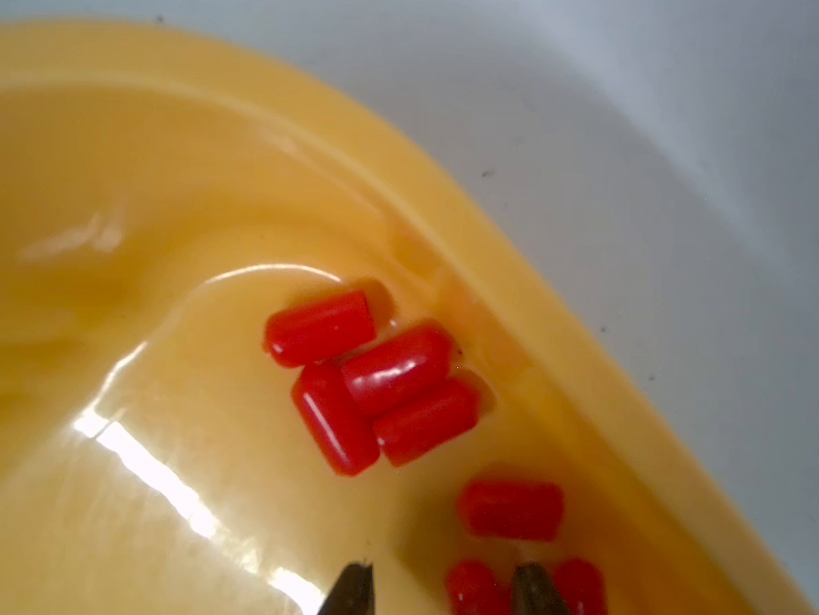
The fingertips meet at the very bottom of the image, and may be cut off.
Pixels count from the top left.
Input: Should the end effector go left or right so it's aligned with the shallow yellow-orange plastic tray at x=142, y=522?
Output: left
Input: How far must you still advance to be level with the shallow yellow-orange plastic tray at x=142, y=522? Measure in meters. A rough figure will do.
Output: 0.01 m
